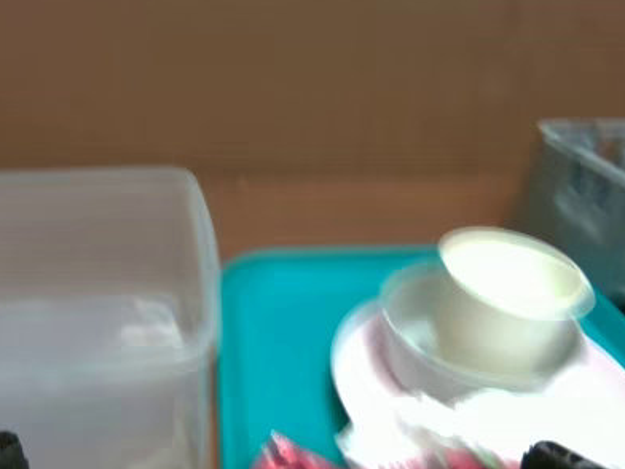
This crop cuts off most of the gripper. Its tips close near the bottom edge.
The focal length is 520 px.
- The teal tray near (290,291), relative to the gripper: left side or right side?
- I'd say right.
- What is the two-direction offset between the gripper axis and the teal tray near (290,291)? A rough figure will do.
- Shift 0.01 meters right and 0.12 meters down.
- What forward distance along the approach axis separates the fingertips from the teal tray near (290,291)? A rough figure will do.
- 0.30 meters ahead.
